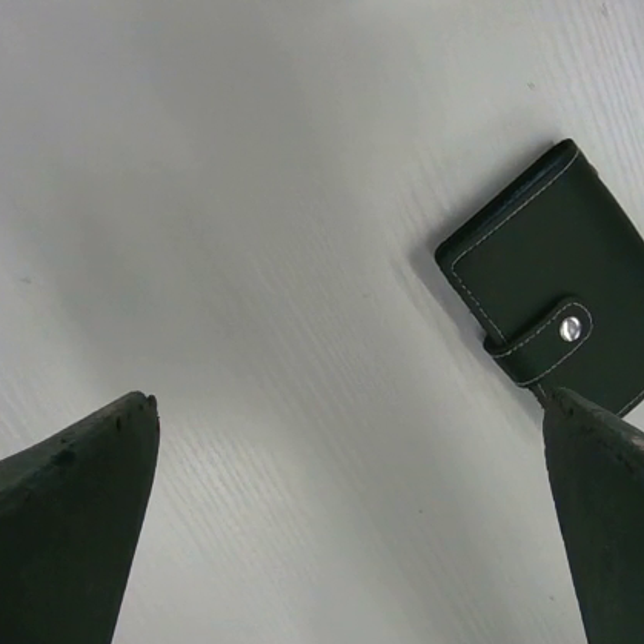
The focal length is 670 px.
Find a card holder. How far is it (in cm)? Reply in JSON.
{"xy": [547, 263], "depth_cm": 25.6}
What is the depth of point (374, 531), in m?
0.282
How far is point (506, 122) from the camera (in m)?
0.264
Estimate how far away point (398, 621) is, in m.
0.293
